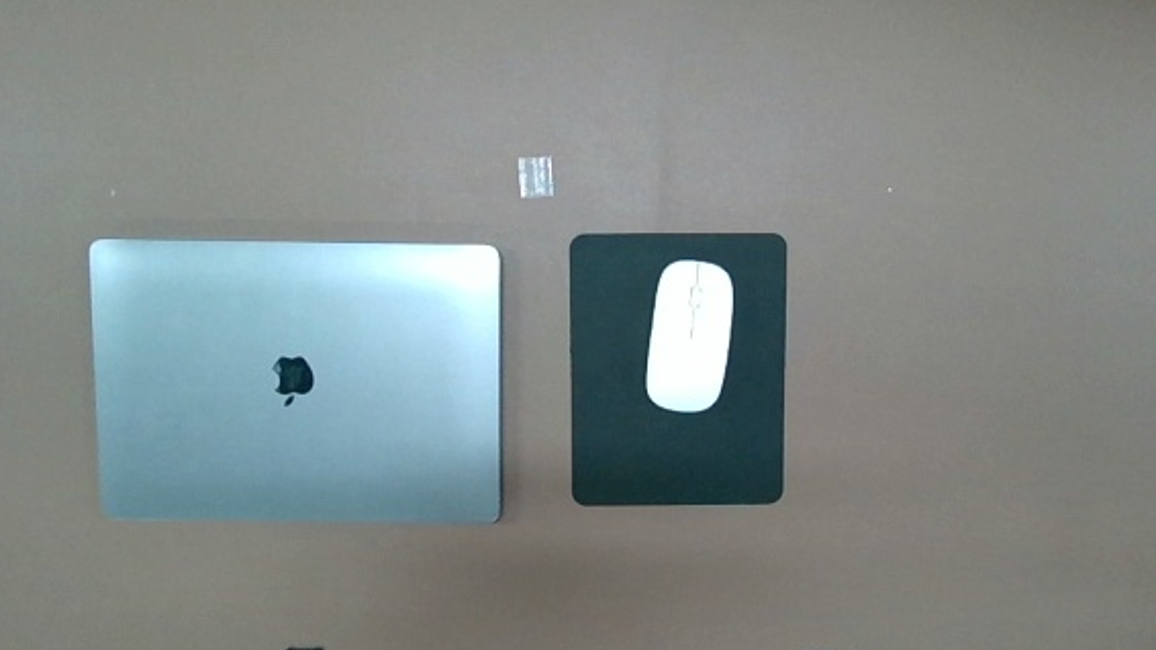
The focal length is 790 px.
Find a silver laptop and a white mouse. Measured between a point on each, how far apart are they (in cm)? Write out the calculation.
Silver laptop: at (282, 381), depth ≈ 58.9 cm
White mouse: at (695, 291), depth ≈ 59.6 cm
Offset across the image ≈ 31.6 cm
Depth offset = 59.6 − 58.9 = 0.7 cm
Total distance = √(offset across the image² + depth offset²) = √(31.6² + 0.7²) = 31.6 cm
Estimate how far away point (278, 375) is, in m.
0.589
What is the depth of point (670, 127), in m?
0.584
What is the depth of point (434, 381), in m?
0.590
